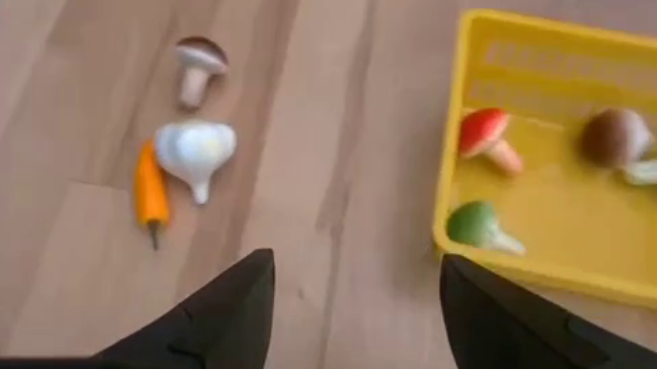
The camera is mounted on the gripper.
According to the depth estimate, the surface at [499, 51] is 210 mm from the camera.
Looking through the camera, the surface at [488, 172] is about 227 mm away.
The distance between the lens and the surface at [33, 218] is 217 mm.
